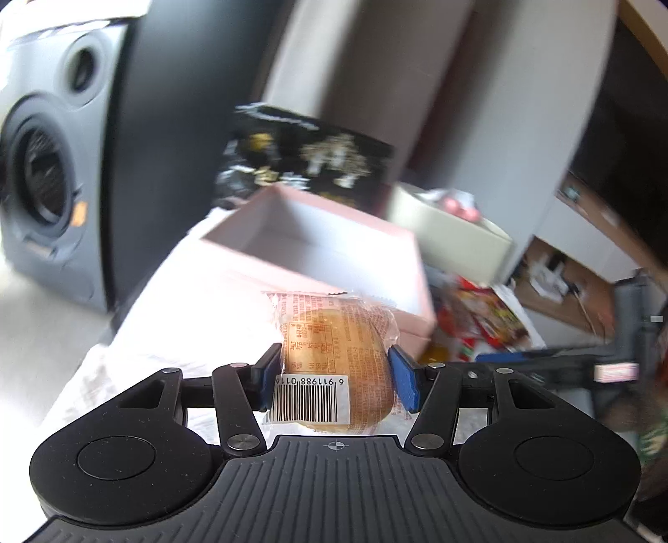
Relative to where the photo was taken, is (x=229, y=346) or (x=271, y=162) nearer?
(x=229, y=346)

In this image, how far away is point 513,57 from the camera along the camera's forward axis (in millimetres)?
768

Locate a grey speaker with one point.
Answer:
(50, 175)

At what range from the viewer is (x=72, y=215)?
2.019 ft

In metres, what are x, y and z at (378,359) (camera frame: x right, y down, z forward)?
(0.019, 0.036, 0.134)

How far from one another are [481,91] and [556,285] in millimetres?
1275

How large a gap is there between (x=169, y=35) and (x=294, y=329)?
66.6cm

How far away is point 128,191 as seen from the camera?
0.618 meters

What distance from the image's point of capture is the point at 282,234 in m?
0.421

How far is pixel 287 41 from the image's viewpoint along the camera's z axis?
410mm

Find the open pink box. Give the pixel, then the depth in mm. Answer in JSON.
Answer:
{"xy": [329, 255], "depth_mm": 415}

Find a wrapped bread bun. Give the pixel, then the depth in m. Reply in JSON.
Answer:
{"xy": [340, 356], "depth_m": 0.132}

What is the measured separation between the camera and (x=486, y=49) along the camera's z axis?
0.874 metres

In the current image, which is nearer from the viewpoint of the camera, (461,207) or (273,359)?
(273,359)

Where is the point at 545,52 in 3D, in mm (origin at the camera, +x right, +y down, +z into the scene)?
(779, -827, 728)

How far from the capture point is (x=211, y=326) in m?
0.246

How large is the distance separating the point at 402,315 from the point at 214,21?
61.1cm

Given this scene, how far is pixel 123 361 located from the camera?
176 millimetres

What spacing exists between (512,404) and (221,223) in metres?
0.254

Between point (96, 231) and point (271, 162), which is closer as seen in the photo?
point (271, 162)
